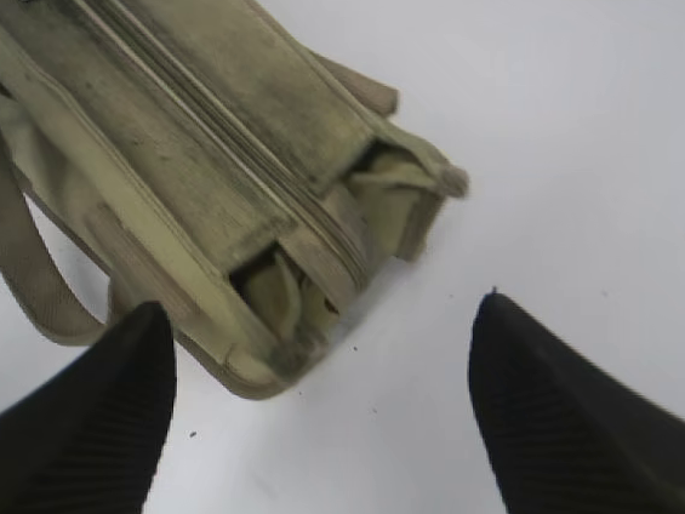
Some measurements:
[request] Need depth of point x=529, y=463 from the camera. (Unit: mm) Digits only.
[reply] 97
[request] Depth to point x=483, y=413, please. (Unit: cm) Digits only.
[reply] 11.7
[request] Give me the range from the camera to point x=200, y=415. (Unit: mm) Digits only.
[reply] 294
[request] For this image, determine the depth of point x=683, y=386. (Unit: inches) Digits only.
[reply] 12.3
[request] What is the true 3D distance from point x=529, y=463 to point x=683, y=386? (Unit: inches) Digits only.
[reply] 10.2
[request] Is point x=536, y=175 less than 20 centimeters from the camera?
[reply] no
